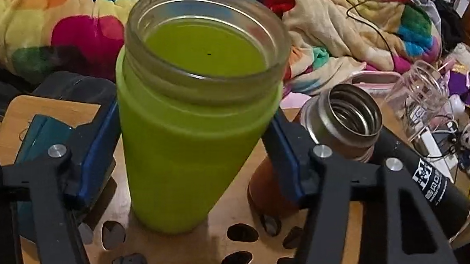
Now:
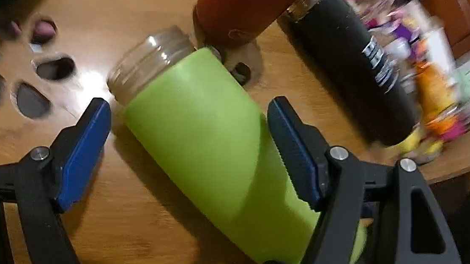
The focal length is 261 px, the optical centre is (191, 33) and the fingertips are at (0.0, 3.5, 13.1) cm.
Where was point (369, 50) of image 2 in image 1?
[417, 177]
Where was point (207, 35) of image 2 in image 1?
[260, 211]
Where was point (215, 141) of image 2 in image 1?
out of view
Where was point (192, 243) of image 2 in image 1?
out of view
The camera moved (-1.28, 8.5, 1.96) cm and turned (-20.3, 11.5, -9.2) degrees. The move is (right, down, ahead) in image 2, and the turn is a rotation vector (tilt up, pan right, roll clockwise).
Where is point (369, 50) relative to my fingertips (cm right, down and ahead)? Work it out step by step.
Same point in image 1: (417, 177)
Lens distortion: too large to triangulate
Depth ≈ 21.2 cm
Right of the camera ≈ 17.5 cm
Down from the camera ≈ 1.7 cm
Offset = (right, down, depth) − fingertips = (17.5, 1.7, 21.2) − (0.0, 3.5, 13.1) = (17.5, -1.8, 8.1) cm
If I closed now, would that point be between the fingertips? no
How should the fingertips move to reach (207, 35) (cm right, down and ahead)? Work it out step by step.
Same point in image 1: (260, 211)
Lens distortion: too large to triangulate
Depth ≈ 21.3 cm
Right of the camera = (x − centre x) × depth ÷ focal length = (207 − 191) × 21.3 ÷ 261 = 1.3 cm
Down from the camera = (y − centre y) × depth ÷ focal length = (35 − 33) × 21.3 ÷ 261 = 0.2 cm
Offset = (right, down, depth) − fingertips = (1.3, 0.2, 21.3) − (0.0, 3.5, 13.1) = (1.3, -3.3, 8.2) cm
If I closed now, would that point be between the fingertips? no
